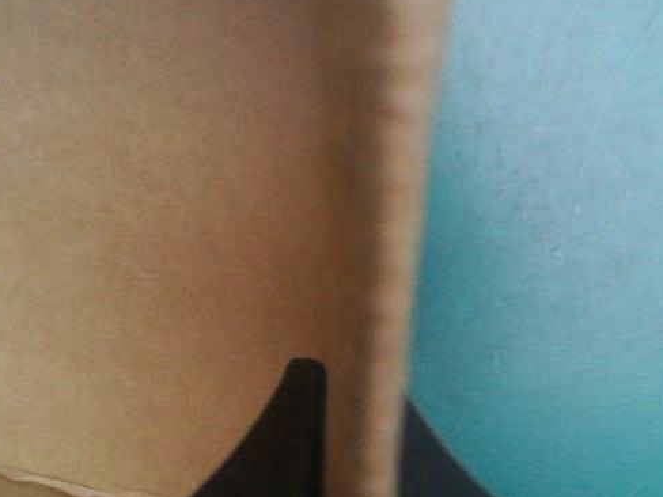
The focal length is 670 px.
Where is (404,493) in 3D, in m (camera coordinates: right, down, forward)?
(0.008, 0.029, 0.080)

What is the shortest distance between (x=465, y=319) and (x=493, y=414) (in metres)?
0.036

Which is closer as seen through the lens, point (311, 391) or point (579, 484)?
point (311, 391)

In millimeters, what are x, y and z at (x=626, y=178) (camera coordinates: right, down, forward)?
(98, -23, 223)

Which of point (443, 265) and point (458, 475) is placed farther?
point (443, 265)

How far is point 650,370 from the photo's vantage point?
23.3cm

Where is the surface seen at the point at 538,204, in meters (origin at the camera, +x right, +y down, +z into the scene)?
(0.070, -0.015, 0.228)

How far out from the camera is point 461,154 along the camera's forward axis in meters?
0.228

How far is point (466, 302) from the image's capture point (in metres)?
0.236

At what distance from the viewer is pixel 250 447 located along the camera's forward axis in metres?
0.089

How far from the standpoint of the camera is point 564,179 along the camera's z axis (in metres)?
0.226

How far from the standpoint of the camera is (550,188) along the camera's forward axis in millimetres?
227

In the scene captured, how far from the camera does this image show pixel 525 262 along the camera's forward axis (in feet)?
0.761

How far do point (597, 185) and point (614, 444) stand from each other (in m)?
0.092

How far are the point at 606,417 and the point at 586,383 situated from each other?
14 millimetres

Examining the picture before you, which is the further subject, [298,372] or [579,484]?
[579,484]

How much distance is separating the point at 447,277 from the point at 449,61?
74mm

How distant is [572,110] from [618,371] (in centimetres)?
9.1

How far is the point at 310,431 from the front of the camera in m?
0.093

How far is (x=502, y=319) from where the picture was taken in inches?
9.30

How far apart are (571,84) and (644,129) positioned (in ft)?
0.091
